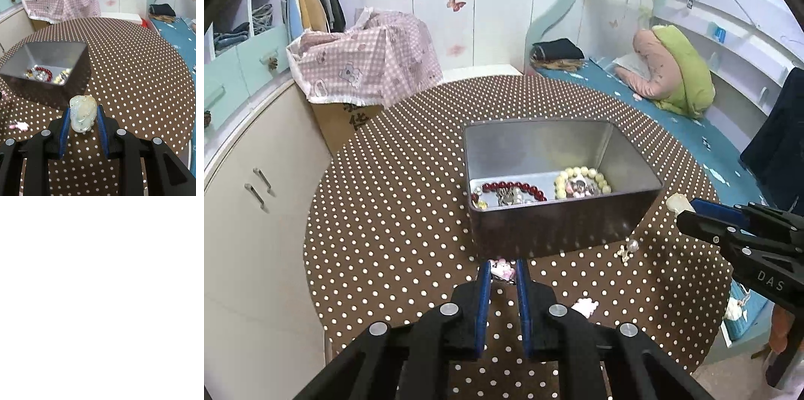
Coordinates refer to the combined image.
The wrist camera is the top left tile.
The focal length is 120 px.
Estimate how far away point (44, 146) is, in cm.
6.5
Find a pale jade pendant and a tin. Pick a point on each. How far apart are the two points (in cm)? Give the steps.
Pale jade pendant: at (83, 113), depth ≈ 12.0 cm
Tin: at (39, 92), depth ≈ 16.8 cm
Gap across the image ≈ 6.6 cm
Depth gap = 16.8 − 12.0 = 4.8 cm
Total distance = √(gap across the image² + depth gap²) = √(6.6² + 4.8²) = 8.2 cm
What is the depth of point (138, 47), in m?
0.278
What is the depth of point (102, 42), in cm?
31.2
